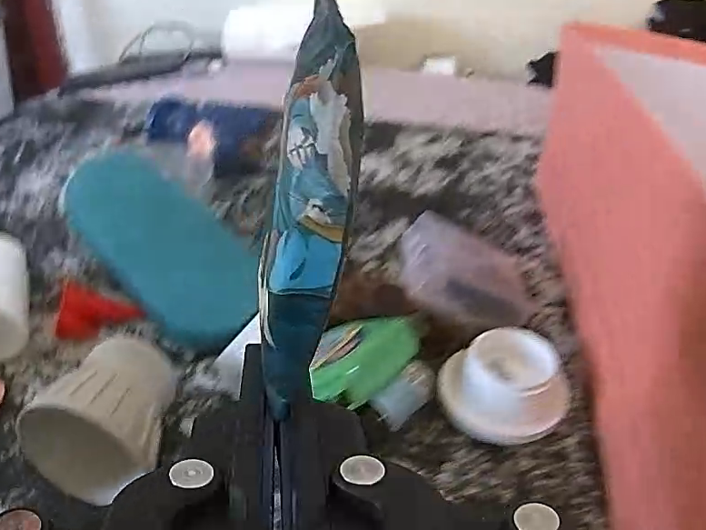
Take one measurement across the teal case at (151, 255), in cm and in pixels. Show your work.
Real size ≈ 7.0 cm
Edges: (119, 286), (207, 203)
Size in pixels = sqrt((207 - 119)^2 + (286 - 203)^2) = 121 px
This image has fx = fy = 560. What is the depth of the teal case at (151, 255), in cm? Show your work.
Distance from the camera = focal length * real size / size in pixels = 560 * 7.0 / 121 = 32.4 cm
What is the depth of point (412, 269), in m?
0.28
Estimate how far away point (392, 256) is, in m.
0.34
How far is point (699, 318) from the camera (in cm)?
14.6
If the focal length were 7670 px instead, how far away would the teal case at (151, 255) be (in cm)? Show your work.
Distance from the camera = focal length * real size / size in pixels = 7670 * 7.0 / 121 = 443.7 cm
